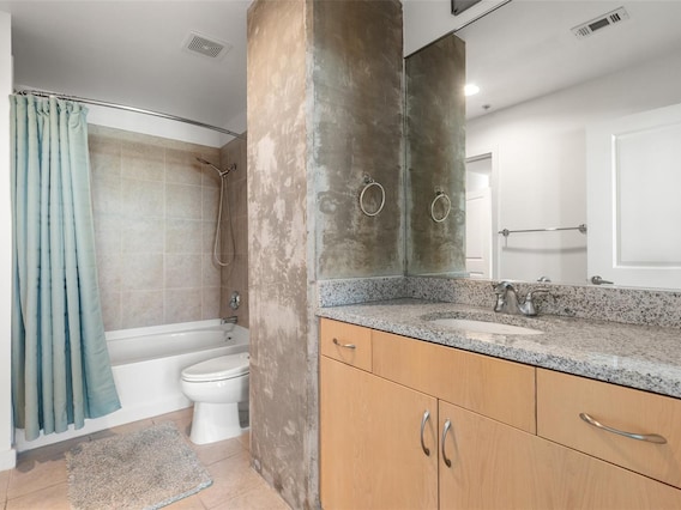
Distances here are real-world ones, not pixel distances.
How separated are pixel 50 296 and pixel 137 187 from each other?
1383 mm

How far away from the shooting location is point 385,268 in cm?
170

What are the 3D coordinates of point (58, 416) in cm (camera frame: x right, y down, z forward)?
(-156, 89, 204)

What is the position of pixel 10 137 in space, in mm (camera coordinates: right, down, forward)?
(-1766, -633, 1981)

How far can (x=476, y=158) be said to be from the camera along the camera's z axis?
1548 millimetres

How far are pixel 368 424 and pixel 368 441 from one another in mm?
59

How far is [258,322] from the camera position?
1824 mm

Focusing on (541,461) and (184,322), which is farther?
(184,322)

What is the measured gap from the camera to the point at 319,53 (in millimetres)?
1475

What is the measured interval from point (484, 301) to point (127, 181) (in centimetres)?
306

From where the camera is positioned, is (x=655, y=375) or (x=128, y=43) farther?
(x=128, y=43)

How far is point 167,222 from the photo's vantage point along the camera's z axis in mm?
3313

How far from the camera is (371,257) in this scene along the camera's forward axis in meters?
1.65

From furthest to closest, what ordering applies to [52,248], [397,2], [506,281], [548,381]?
[52,248]
[397,2]
[506,281]
[548,381]

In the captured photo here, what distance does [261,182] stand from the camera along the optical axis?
1773 millimetres

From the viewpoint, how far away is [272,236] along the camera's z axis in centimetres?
168

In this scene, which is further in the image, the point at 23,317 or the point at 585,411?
the point at 23,317

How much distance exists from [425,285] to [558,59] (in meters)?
1.04

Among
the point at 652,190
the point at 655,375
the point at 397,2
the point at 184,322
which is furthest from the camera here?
the point at 184,322

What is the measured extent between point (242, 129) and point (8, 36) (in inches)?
63.3

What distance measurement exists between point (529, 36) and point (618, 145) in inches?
23.0

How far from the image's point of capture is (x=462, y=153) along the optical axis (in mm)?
1606

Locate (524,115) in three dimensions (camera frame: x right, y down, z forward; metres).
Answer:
(0.74, -0.56, 1.40)
